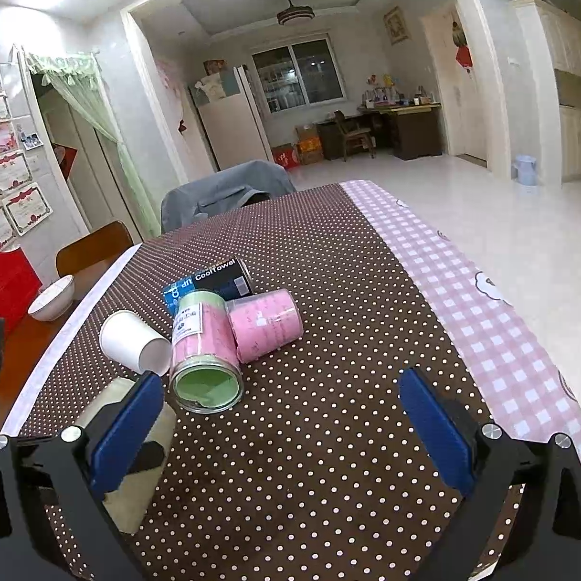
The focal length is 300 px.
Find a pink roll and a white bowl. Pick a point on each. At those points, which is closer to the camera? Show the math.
Pink roll: pixel (265, 322), depth ≈ 28.2 cm
White bowl: pixel (55, 298), depth ≈ 57.2 cm
Comparison: 28.2 < 57.2
Answer: pink roll
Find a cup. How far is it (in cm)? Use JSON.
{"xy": [130, 341], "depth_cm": 30.7}
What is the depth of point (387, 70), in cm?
375.8
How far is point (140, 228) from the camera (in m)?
2.35
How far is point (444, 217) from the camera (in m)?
1.88
